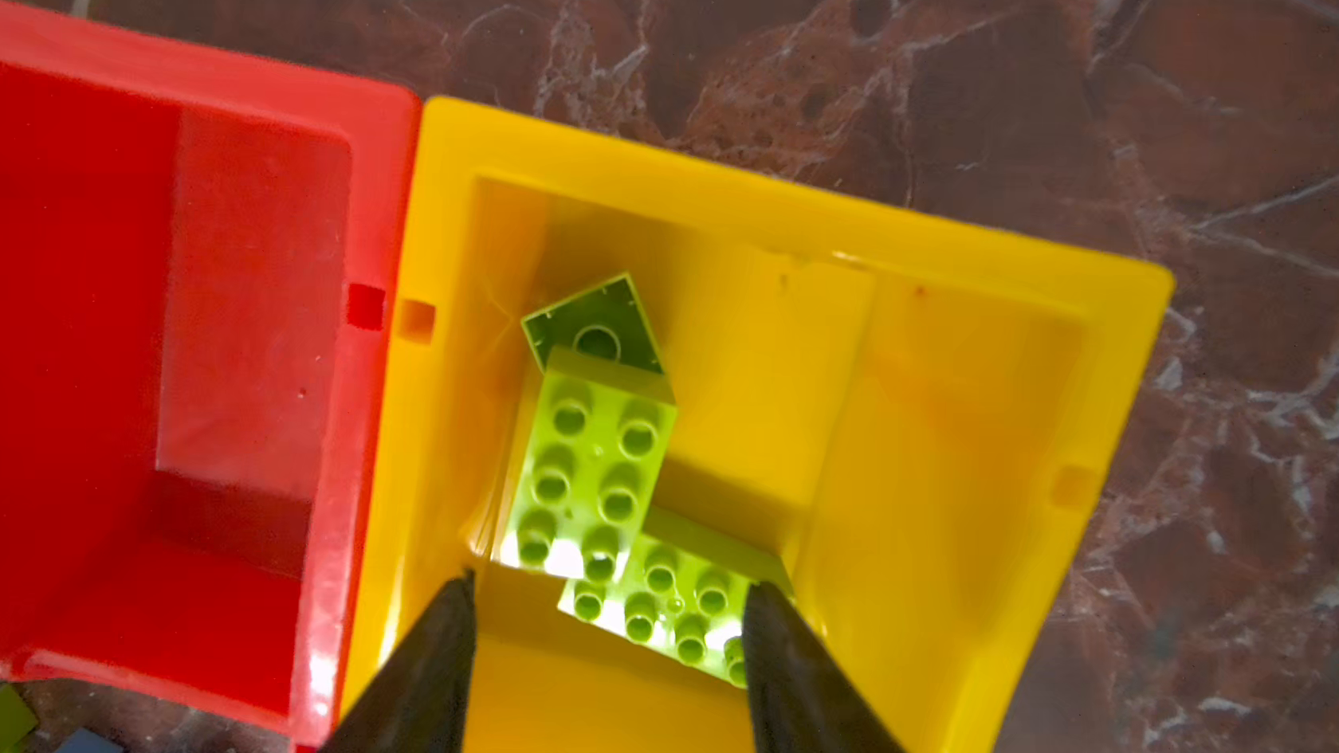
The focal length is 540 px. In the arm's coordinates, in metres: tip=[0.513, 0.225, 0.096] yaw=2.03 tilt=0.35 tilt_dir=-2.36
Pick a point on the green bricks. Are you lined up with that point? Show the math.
Green bricks: pixel (594, 462)
Going straight down, the gripper lands at: (614, 496)
Offset right in the picture ≈ -0.005 m
Offset up in the picture ≈ 0.007 m
Picture right, in the arm's axes = (cos(yaw), sin(yaw)) = (cos(2.03), sin(2.03)) = (-0.443, 0.896)
Picture up, in the arm's axes = (-sin(yaw), cos(yaw)) = (-0.896, -0.443)
Move = offset right × picture right + offset up × picture up = -0.005 × (-0.443, 0.896) + 0.007 × (-0.896, -0.443) = (-0.004, -0.008) m
New position = tip + move = (0.513, 0.225) + (-0.004, -0.008) = (0.509, 0.217) m
Length of the move = √((-0.004)² + (-0.008)²) = 0.009 m
Lined up (within 0.02 m)? 0.009 < 0.02, so yes
